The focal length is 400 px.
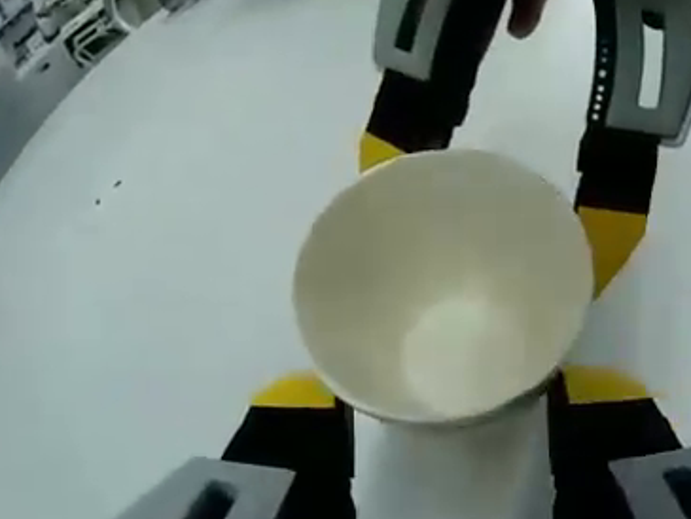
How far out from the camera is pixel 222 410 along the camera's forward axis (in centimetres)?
22.6

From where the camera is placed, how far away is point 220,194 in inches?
12.86

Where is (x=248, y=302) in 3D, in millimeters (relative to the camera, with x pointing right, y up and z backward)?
(-64, -29, -260)

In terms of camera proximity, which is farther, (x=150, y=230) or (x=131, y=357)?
(x=150, y=230)

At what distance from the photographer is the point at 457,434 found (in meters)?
0.18

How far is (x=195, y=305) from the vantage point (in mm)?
273

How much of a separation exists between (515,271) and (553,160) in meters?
0.17

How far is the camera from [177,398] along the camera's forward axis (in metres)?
0.24

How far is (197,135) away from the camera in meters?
0.39

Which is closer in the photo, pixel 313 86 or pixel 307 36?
pixel 313 86

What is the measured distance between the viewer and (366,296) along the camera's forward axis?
120 mm

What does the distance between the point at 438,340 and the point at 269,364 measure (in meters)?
0.14

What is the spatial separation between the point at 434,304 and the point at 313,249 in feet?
0.14

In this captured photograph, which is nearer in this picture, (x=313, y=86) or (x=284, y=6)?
(x=313, y=86)

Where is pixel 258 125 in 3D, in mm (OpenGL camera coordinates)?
(-87, 122, -364)

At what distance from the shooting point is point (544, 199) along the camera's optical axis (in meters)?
0.10

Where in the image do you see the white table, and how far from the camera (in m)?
(150, 243), 0.327 m

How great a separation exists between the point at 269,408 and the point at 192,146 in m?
0.35
